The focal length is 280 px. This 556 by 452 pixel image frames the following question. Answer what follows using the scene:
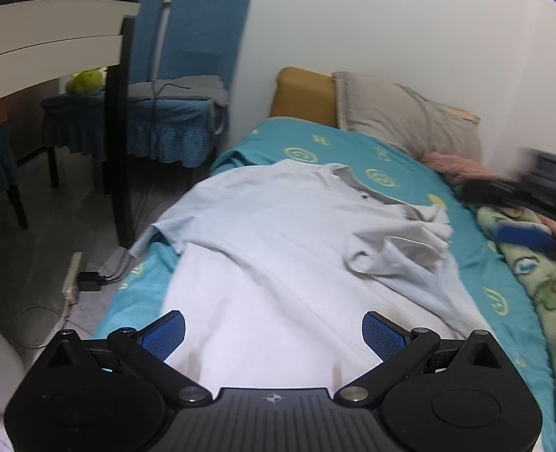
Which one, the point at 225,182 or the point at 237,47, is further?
the point at 237,47

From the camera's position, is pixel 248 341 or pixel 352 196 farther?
pixel 352 196

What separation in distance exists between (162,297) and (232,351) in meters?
0.096

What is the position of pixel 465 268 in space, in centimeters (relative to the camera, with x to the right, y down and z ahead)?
(35.3, 7.2, 42.8)

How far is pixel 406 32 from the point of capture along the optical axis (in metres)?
0.864

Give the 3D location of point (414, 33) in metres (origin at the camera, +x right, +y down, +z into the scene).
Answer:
(0.583, -0.841, 0.857)

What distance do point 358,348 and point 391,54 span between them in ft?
3.868

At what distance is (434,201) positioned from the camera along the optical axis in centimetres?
66.0

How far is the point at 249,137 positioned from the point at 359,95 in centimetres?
48.3

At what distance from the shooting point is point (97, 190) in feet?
3.319

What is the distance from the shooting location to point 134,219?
2.988 feet

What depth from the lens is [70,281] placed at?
1.939ft

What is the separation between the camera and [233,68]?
3.504ft

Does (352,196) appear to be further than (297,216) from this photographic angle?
Yes

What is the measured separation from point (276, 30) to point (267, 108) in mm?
371

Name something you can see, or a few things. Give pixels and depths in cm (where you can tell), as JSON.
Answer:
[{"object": "patterned green blanket", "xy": [531, 271]}, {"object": "grey pillow", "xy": [401, 111], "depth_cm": 87.9}, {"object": "table", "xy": [31, 56]}, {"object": "white polo shirt", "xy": [272, 248], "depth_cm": 30.2}, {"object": "teal bedsheet", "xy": [475, 241], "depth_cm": 54.2}, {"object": "power strip", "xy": [74, 278], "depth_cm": 60.6}]

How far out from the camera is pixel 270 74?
3.512ft

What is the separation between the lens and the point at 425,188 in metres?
0.713
